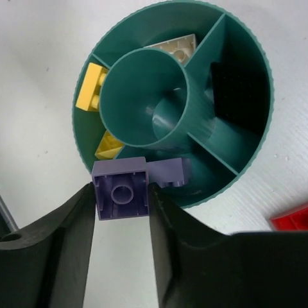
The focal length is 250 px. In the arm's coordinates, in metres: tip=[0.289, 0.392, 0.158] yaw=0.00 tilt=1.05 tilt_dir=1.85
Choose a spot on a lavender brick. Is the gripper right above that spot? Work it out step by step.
Lavender brick: at (121, 190)
Where the gripper would land: (122, 188)
Gap right in the image ≈ 0.000 m
Gap up in the image ≈ -0.001 m
Image right, in the arm's axes = (cos(yaw), sin(yaw)) = (cos(0.00), sin(0.00)) = (1.000, 0.000)
Image up, in the arm's axes = (-sin(yaw), cos(yaw)) = (0.000, 1.000)
Move = gap right · image right + gap up · image up = 0.000 · (1.000, 0.000) + (-0.001) · (0.000, 1.000) = (0.000, -0.001) m
Goal = tip + move = (0.289, 0.392) + (0.000, -0.001) = (0.289, 0.391) m
Distance to move = √(0.000² + (-0.001)²) = 0.001 m
Lined up (within 0.02 m)? 0.001 < 0.02, so yes
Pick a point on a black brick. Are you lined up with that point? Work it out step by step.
Black brick: at (237, 83)
Where the gripper would land: (122, 188)
Gap right in the image ≈ 0.063 m
Gap up in the image ≈ 0.075 m
Image right, in the arm's axes = (cos(yaw), sin(yaw)) = (cos(0.00), sin(0.00)) = (1.000, 0.000)
Image up, in the arm's axes = (-sin(yaw), cos(yaw)) = (0.000, 1.000)
Move = gap right · image right + gap up · image up = 0.063 · (1.000, 0.000) + 0.075 · (0.000, 1.000) = (0.063, 0.075) m
Goal = tip + move = (0.289, 0.392) + (0.063, 0.075) = (0.352, 0.467) m
Distance to move = √(0.063² + 0.075²) = 0.098 m
Lined up (within 0.02 m)? 0.098 ≥ 0.02, so no
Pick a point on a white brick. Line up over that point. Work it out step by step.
White brick: at (176, 46)
Where the gripper would land: (122, 188)
Gap right in the image ≈ 0.016 m
Gap up in the image ≈ 0.121 m
Image right, in the arm's axes = (cos(yaw), sin(yaw)) = (cos(0.00), sin(0.00)) = (1.000, 0.000)
Image up, in the arm's axes = (-sin(yaw), cos(yaw)) = (0.000, 1.000)
Move = gap right · image right + gap up · image up = 0.016 · (1.000, 0.000) + 0.121 · (0.000, 1.000) = (0.016, 0.121) m
Goal = tip + move = (0.289, 0.392) + (0.016, 0.121) = (0.305, 0.513) m
Distance to move = √(0.016² + 0.121²) = 0.122 m
Lined up before the move (within 0.02 m)? 0.122 ≥ 0.02, so no
